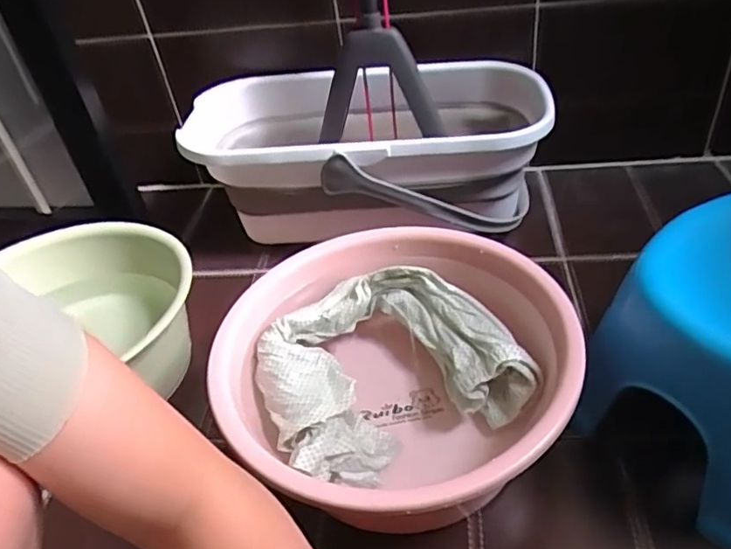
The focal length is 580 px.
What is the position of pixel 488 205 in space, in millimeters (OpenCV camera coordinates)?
(183, -100, 842)

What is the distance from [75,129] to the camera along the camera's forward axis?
836 mm

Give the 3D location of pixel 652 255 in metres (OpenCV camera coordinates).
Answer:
(0.267, -0.017, 0.520)

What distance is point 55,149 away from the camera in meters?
0.87

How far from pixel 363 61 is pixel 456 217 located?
31.5 centimetres

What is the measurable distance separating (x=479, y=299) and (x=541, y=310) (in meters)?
0.10

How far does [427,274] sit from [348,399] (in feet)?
0.59

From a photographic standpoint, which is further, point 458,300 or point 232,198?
point 232,198

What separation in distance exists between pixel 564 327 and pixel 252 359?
316mm

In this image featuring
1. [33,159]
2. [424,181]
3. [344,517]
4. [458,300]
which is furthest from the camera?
[33,159]

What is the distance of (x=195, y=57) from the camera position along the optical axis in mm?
1035

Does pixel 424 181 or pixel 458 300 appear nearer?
pixel 458 300

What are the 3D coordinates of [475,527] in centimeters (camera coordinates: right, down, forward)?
(10.8, 24.7, 54.8)

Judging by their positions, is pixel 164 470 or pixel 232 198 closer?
pixel 164 470

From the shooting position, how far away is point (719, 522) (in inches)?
18.94

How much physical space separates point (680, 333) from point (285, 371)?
0.36 metres

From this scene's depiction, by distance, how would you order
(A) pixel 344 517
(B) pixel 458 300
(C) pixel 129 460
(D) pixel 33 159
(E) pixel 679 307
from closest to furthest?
(C) pixel 129 460 → (E) pixel 679 307 → (A) pixel 344 517 → (B) pixel 458 300 → (D) pixel 33 159

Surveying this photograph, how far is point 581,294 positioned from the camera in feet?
2.70

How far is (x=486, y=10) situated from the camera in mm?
872

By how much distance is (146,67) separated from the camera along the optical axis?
101.2 cm

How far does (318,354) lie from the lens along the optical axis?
58.3cm

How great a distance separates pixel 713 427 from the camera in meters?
0.46

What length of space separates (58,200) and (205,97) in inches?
10.95
